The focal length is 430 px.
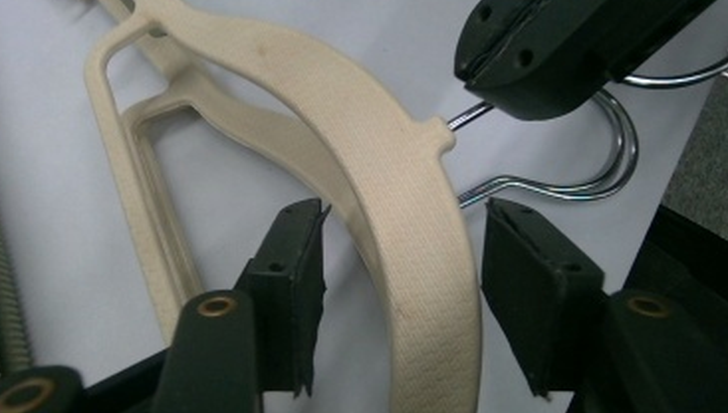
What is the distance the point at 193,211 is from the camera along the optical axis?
5.18 inches

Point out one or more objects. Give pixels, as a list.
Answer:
- chrome wire hook [574, 191]

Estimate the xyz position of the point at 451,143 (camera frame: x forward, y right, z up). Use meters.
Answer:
(0.088, 0.018, 0.013)

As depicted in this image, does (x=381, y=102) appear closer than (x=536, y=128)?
Yes

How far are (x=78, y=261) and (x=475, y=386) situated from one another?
0.380ft

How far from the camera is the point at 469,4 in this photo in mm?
166

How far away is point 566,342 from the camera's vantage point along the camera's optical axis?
0.229 feet

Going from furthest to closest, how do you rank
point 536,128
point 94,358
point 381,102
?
point 536,128 → point 94,358 → point 381,102

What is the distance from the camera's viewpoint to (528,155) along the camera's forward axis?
141 mm

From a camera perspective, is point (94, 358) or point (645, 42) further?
point (94, 358)

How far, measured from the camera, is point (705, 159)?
2.834 feet

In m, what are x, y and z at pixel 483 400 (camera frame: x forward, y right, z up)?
(0.113, 0.031, -0.051)

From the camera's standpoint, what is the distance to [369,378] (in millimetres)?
115

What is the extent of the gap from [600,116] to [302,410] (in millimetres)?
133

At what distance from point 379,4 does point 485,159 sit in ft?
0.244

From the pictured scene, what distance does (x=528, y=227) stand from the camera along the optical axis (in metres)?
0.084

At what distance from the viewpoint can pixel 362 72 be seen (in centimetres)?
9.4
